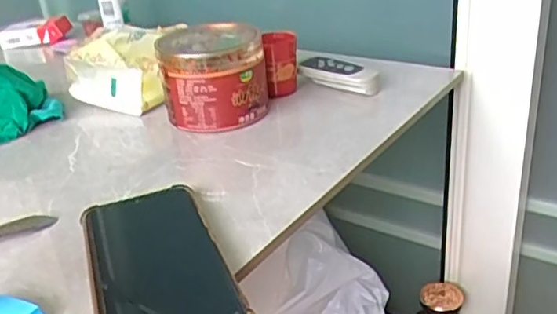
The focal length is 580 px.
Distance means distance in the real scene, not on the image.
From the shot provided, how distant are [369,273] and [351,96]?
286 mm

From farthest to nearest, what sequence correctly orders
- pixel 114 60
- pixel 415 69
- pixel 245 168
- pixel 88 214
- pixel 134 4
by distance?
1. pixel 134 4
2. pixel 415 69
3. pixel 114 60
4. pixel 245 168
5. pixel 88 214

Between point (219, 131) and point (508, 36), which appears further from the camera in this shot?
point (508, 36)

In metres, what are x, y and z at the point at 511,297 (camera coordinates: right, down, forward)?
(0.319, 0.192, 0.787)

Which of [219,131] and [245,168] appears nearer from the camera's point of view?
[245,168]

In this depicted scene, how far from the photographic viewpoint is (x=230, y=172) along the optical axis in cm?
46.1

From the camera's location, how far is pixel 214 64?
53.2 cm

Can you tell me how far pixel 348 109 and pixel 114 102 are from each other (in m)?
0.243

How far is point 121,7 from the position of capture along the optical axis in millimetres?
863

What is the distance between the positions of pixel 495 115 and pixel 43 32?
2.205ft

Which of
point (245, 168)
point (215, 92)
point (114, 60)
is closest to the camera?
point (245, 168)

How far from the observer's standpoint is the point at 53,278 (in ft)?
1.171

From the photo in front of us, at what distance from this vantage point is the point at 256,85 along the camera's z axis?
536 millimetres

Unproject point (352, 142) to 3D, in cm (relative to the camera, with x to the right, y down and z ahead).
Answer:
(6.3, -1.2, 49.1)

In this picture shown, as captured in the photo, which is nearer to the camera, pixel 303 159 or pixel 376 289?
pixel 303 159

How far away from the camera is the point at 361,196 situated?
0.813 metres

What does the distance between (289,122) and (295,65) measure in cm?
7.0

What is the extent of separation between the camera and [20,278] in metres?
0.361

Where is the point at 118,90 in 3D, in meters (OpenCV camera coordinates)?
(-0.164, -0.068, 0.590)

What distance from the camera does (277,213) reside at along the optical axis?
1.321 ft

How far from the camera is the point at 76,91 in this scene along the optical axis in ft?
2.025

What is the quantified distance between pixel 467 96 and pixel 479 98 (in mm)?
41

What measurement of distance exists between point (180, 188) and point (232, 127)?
128mm
